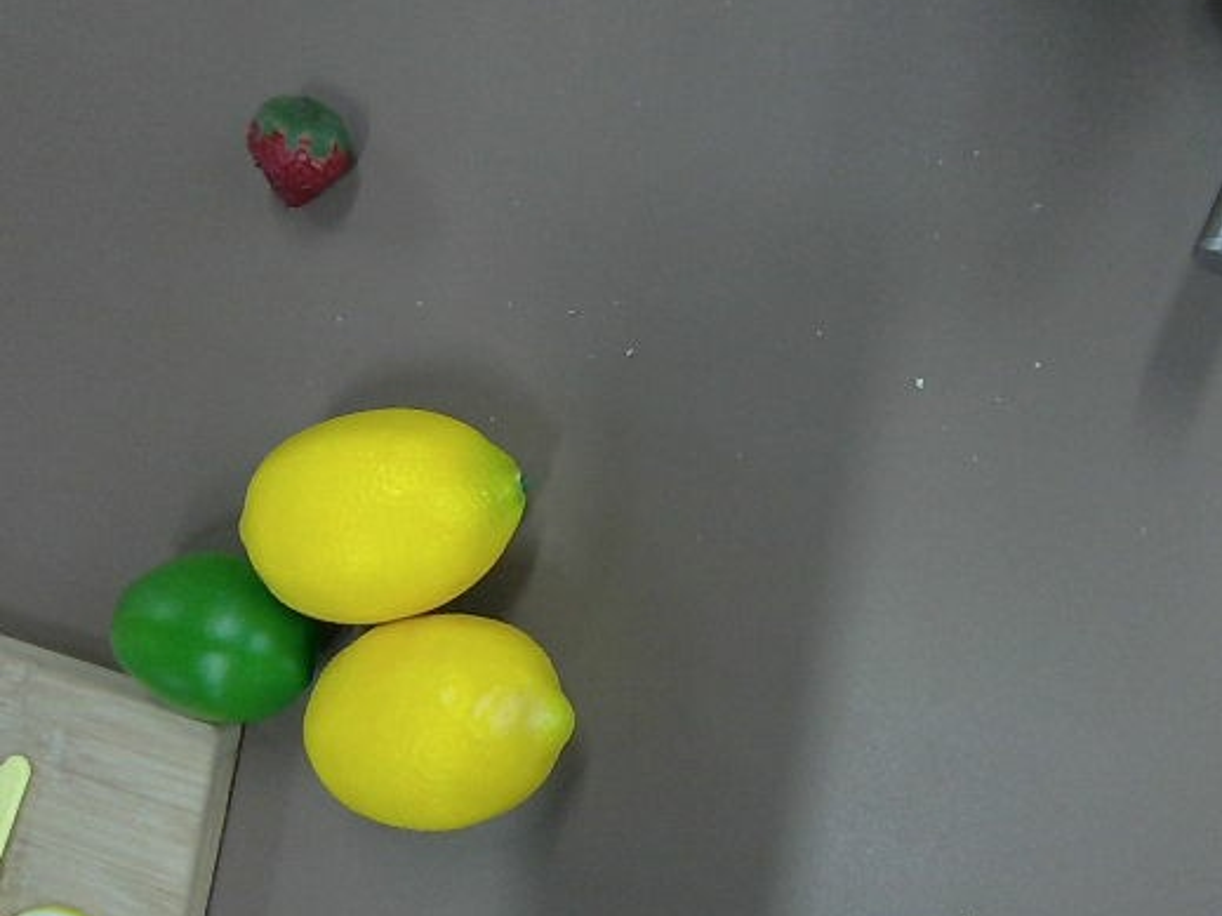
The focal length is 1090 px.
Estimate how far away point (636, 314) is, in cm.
36.6
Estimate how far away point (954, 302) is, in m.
0.349
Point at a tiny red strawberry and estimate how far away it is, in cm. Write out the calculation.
Position in the image: (300, 149)
Edge pixels: (261, 173), (338, 115)
Size in the image = √((338 − 261)² + (173 − 115)²) = 96 px
Actual size ≈ 3.2 cm
Depth = focal length × actual size ÷ size in the image = 1090 × 3.2 ÷ 96 = 36.3 cm
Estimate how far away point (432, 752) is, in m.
0.318
